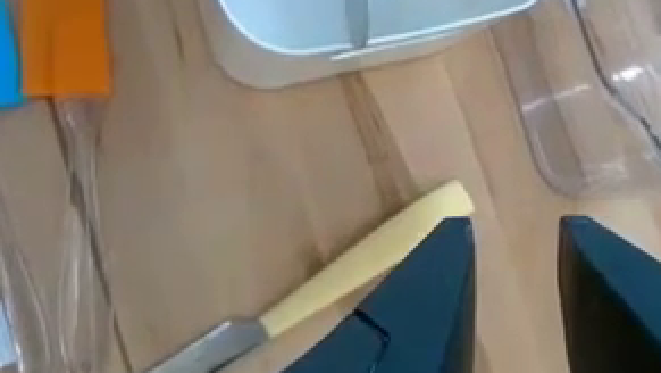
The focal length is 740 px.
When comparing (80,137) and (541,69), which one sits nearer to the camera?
(80,137)

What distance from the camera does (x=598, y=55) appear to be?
386 mm

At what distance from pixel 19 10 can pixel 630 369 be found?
0.305 m

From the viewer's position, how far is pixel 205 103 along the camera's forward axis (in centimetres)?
33.4

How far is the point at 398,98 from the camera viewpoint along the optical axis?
14.01 inches

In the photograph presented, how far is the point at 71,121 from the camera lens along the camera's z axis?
0.321 meters

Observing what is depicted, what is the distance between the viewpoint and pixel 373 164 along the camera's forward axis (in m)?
0.348

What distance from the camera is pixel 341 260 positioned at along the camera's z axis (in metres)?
0.331

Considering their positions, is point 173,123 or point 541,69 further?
point 541,69

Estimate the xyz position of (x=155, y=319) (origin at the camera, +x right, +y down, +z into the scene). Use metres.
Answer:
(-0.068, 0.052, 0.318)

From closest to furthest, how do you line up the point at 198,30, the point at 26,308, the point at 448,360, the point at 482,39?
the point at 448,360
the point at 26,308
the point at 198,30
the point at 482,39

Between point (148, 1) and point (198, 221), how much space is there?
0.322ft

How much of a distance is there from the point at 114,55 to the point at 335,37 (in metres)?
0.095

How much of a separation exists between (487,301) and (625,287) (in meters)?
0.279

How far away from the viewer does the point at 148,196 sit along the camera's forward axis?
32.4 centimetres

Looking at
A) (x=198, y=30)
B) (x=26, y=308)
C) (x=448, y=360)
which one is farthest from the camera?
(x=198, y=30)

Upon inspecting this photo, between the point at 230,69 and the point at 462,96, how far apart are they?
114 mm

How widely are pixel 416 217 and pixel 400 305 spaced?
0.862ft

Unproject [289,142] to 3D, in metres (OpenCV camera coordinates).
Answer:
(-0.017, -0.020, 0.340)

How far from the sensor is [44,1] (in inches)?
12.58

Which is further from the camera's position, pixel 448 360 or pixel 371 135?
pixel 371 135

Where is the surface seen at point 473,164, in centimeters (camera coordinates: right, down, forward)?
(7.0, -1.1, 36.0)

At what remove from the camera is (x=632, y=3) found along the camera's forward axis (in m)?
0.397
